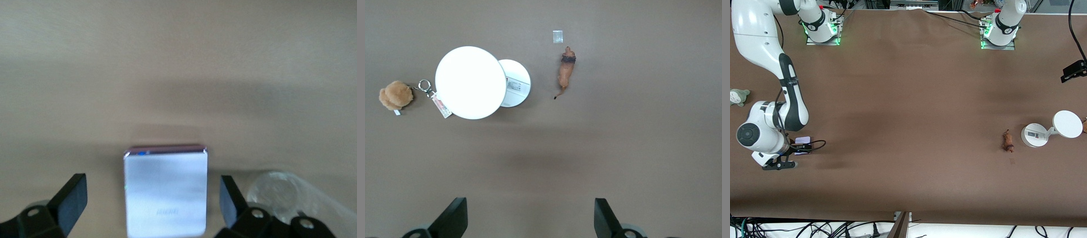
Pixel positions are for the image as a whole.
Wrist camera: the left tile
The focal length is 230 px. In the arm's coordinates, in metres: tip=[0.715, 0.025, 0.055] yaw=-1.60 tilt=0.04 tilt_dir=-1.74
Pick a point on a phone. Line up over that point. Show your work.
Phone: pixel (165, 191)
Going straight down, the gripper lands at: (156, 157)
Error right in the image ≈ 0.008 m
Error up in the image ≈ -0.035 m
Image right, in the arm's axes = (cos(yaw), sin(yaw)) = (cos(-1.60), sin(-1.60)) = (-0.029, -1.000)
Image up, in the arm's axes = (-sin(yaw), cos(yaw)) = (1.000, -0.029)
Move = error right * image right + error up * image up = 0.008 * (-0.029, -1.000) + (-0.035) * (1.000, -0.029) = (-0.035, -0.007) m
New position = tip + move = (0.715, 0.025) + (-0.035, -0.007) = (0.680, 0.018) m
Length of the move = sqrt((-0.035)^2 + (-0.007)^2) = 0.036 m
Already lined up (within 0.02 m)? 0.036 >= 0.02, so no
